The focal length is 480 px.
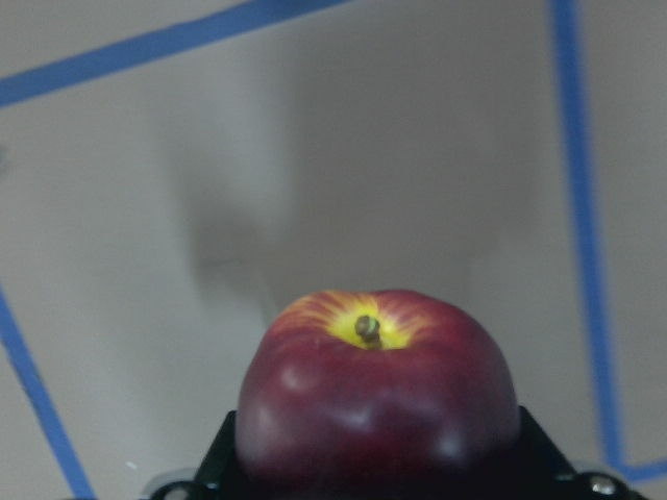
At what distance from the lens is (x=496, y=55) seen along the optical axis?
0.587 feet

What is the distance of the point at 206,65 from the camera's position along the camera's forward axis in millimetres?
176

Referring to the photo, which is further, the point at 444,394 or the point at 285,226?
the point at 285,226

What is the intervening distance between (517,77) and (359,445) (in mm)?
143

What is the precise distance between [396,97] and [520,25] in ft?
0.168

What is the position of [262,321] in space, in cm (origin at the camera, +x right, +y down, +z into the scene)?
(-3.1, 2.9, 20.4)

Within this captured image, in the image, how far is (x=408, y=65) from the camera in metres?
0.179

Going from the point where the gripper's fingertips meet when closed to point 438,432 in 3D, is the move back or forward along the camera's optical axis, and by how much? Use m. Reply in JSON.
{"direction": "back", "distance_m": 0.037}

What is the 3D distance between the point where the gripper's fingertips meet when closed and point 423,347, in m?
0.041

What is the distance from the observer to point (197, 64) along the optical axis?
0.176m

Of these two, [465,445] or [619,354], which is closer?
[465,445]

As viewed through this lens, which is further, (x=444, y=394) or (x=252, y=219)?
(x=252, y=219)

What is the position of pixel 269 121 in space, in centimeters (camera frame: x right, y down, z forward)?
(-2.5, -4.9, 18.2)

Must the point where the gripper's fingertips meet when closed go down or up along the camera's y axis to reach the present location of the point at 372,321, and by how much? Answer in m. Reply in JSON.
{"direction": "up", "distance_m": 0.037}

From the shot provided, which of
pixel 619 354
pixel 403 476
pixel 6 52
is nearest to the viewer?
pixel 403 476

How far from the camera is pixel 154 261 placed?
0.195 meters

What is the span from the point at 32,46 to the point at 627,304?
0.255 metres

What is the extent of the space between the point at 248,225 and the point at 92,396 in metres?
0.103

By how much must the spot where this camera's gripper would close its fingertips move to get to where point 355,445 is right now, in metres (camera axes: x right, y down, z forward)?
(-0.007, -0.009, -0.038)

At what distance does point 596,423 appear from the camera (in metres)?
0.221

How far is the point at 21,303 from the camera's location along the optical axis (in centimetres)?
19.8

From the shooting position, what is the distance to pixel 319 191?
0.623 feet

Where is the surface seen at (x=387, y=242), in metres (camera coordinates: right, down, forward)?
(0.021, -0.004, 0.196)

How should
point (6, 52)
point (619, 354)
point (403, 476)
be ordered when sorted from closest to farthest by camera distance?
point (403, 476), point (6, 52), point (619, 354)

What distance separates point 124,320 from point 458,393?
0.462 ft

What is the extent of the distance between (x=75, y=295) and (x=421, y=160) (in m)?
0.150

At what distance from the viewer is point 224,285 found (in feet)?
0.653
